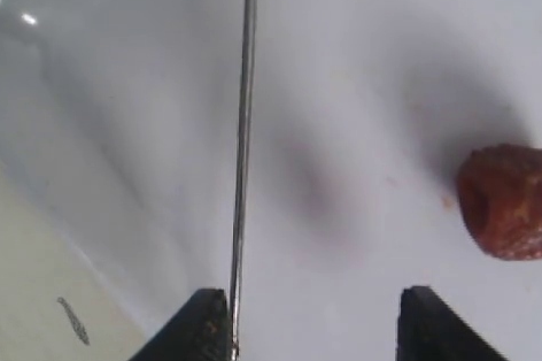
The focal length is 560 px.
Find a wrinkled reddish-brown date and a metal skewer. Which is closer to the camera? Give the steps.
Wrinkled reddish-brown date: pixel (526, 205), depth ~ 11.0 cm
Metal skewer: pixel (240, 151), depth ~ 13.4 cm
Comparison: 11.0 < 13.4
Answer: wrinkled reddish-brown date
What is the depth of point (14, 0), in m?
0.13
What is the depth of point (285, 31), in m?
0.13
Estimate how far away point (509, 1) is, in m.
0.13
